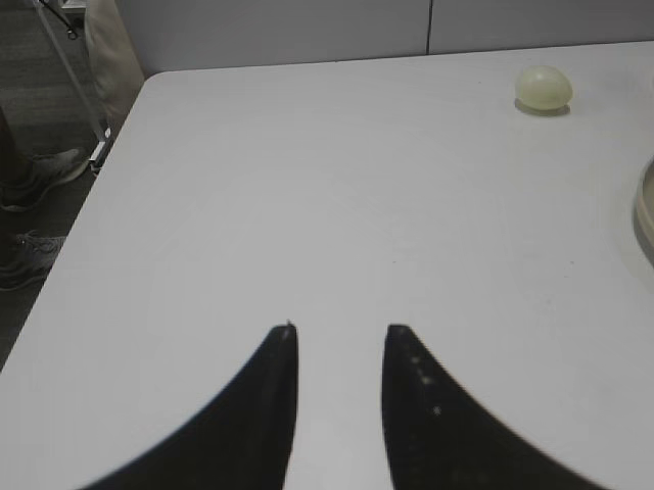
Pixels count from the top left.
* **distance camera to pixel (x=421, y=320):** 15 inches
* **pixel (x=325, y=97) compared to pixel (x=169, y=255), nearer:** pixel (x=169, y=255)
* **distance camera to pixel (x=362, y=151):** 20 inches
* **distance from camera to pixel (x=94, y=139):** 73 inches
